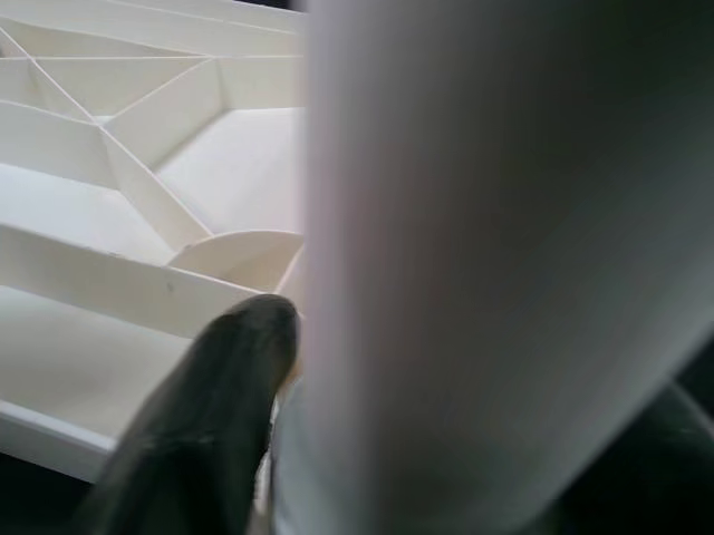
What's the distance to the surface at (x=44, y=240) from the camera position, in metres? 0.138 meters
At what distance from the camera does the surface at (x=550, y=333) appear, in metres? 0.049 meters
Distance of the surface at (x=3, y=191) from camera < 0.4 meters? True or false? True
Under 0.2 meters from the camera, the surface at (x=183, y=256)? True or false? True
how about the surface at (x=83, y=112), is it farther than 0.3 meters from the camera
True or false? False
Report the depth value at the surface at (x=115, y=138). Measure in metres. 0.196 meters
What's the range from the camera to the surface at (x=172, y=162), in metres? 0.220 meters
